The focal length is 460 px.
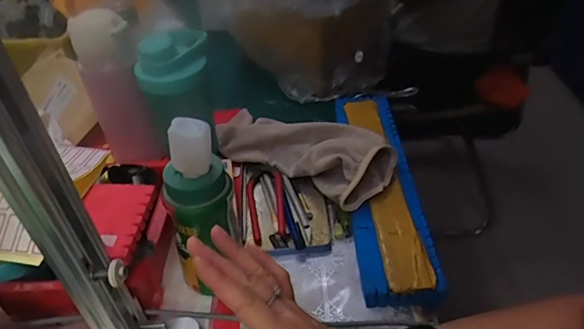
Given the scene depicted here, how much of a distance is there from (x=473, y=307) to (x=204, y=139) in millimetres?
1086

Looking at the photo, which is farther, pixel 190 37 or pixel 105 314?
pixel 190 37

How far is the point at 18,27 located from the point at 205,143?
0.612 meters

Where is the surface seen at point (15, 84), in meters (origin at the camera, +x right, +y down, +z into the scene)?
(-0.157, -0.045, 0.260)

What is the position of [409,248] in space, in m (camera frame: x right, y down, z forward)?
(0.120, 0.085, 0.466)

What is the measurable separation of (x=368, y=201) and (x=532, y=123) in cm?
62.3

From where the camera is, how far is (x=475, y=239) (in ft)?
3.929

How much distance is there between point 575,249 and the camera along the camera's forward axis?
1202 millimetres

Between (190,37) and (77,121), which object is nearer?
(190,37)

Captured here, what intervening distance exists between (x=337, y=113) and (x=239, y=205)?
0.208 metres

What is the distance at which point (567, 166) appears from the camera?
3.432 feet

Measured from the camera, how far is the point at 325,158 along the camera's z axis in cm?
53.7

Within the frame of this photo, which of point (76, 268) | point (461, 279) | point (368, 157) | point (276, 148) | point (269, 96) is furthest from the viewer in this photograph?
point (461, 279)

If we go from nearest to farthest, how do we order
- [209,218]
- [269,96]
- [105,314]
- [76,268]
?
[76,268], [105,314], [209,218], [269,96]

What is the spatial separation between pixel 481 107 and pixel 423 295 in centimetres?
61.8

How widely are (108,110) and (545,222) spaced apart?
108.6cm

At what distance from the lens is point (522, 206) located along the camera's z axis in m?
1.169

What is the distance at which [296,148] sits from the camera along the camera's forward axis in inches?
23.77

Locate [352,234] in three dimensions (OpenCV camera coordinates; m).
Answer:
(0.068, 0.078, 0.516)

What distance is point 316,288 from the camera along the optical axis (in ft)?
1.562

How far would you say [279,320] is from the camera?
323 mm

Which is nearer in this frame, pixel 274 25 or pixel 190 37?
pixel 190 37

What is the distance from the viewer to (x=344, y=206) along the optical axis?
1.691ft
